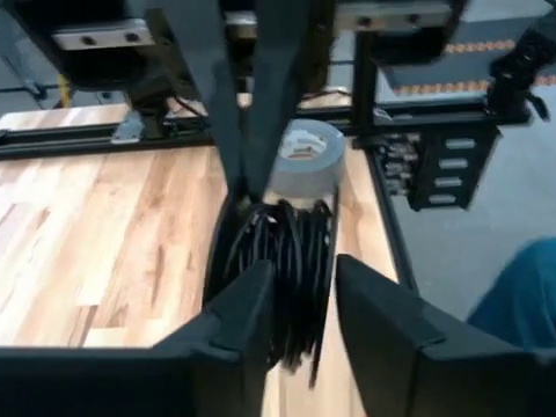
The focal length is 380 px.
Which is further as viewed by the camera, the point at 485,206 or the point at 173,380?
the point at 485,206

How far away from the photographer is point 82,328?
0.441 metres

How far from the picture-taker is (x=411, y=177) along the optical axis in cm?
73.9

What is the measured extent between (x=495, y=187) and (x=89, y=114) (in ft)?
5.182

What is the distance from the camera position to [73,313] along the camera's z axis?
0.457 meters

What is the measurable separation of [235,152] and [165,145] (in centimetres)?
58.9

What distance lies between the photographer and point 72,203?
603mm

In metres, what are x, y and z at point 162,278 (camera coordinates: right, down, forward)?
(-0.151, 0.092, 0.486)

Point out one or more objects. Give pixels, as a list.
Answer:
- coiled cord (282, 261)

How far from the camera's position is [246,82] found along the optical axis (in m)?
0.148

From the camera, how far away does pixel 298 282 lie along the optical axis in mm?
118

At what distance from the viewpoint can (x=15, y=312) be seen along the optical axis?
462 millimetres

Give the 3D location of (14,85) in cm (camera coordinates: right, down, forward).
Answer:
(-196.4, -91.9, 271.7)

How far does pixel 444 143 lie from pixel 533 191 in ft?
3.966

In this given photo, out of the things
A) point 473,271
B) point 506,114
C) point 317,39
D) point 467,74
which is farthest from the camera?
point 467,74

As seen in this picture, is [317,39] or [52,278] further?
[52,278]

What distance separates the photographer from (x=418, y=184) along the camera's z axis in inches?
28.90

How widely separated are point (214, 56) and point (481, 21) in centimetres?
331.1
